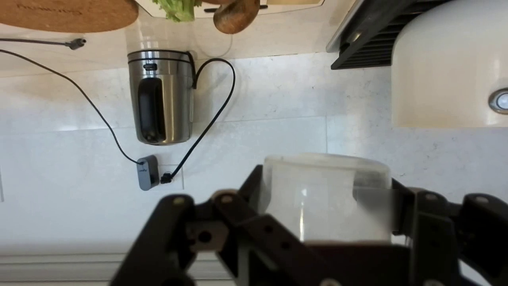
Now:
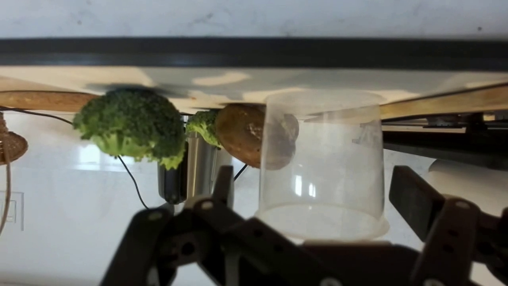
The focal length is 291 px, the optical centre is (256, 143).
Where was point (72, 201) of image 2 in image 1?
[51, 166]
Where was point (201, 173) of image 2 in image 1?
[179, 113]
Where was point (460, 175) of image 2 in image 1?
[425, 19]
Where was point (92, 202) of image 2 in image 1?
[72, 164]
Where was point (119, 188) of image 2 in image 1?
[98, 146]
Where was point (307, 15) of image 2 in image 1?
out of view
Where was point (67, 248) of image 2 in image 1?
[52, 214]
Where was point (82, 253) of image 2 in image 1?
[68, 217]
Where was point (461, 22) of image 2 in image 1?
out of view
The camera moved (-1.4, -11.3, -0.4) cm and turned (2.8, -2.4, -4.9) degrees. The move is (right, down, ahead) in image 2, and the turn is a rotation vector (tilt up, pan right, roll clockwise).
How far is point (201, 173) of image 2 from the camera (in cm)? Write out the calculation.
In image 1: (179, 113)
Lens distortion: small
With the camera's turn undone = (179, 113) rotated by (-2.8, 2.4, 4.9) degrees = (194, 122)
Shift in y = 122 - 173 = -51 px
Pixels from centre = 122 - 143 = -21 px
Depth = (focal length × move down - pixels from centre × move ahead) / shift = (291 × (-11.3) - (-21) × (-0.4)) / (-51) = (-3288.3 - 8.4) / (-51) = -3296.7 / (-51) = 64.6 cm
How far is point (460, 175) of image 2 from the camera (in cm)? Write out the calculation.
In image 1: (425, 19)
Lens distortion: small
With the camera's turn undone = (425, 19) rotated by (-2.8, 2.4, 4.9) degrees = (448, 48)
Shift in y = 48 - 175 = -127 px
Pixels from centre = 48 - 143 = -95 px
Depth = (focal length × move down - pixels from centre × move ahead) / shift = (291 × (-11.3) - (-95) × (-0.4)) / (-127) = (-3288.3 - 38) / (-127) = -3326.3 / (-127) = 26.2 cm
